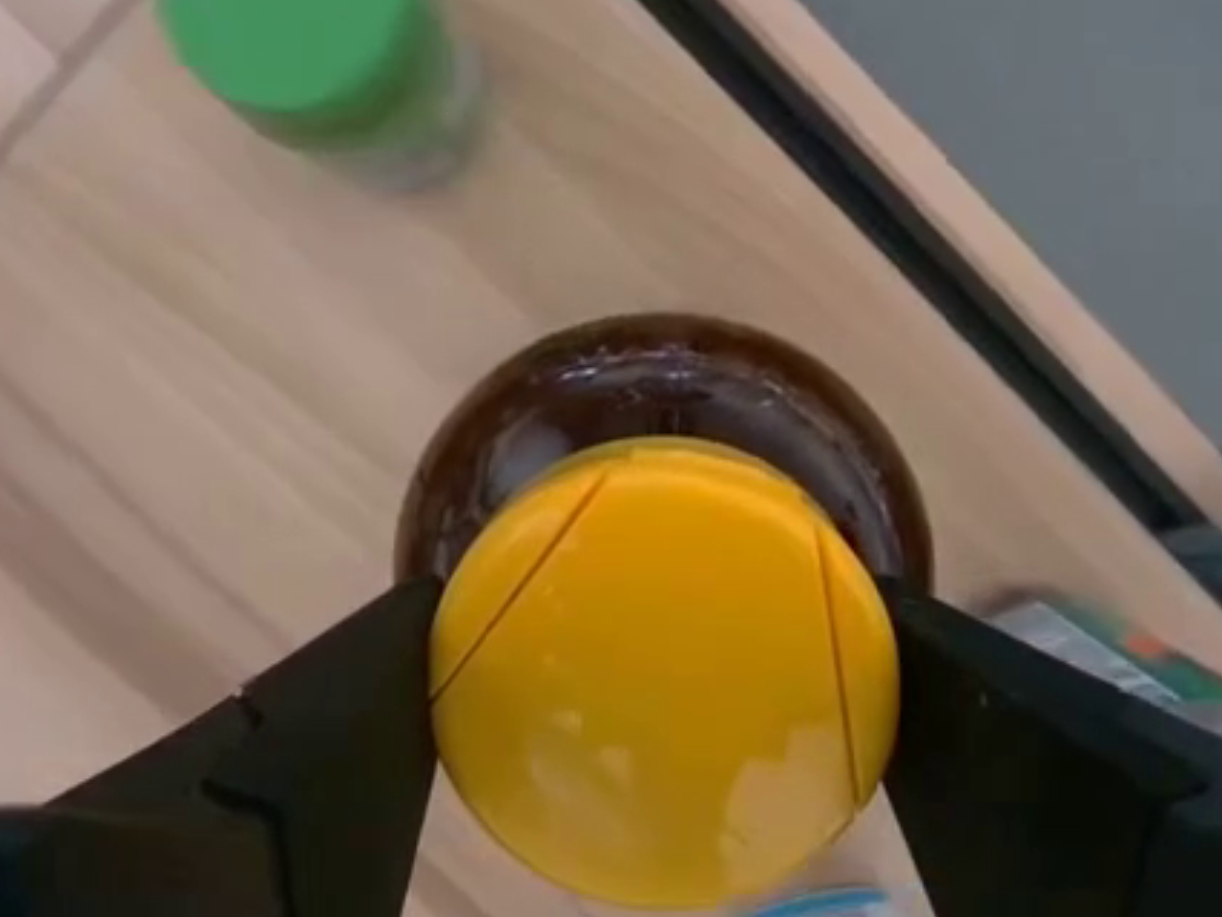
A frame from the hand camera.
Q: Quick check: the yellow cap seen at (665, 651) wider than 2cm? Yes or no?
A: Yes
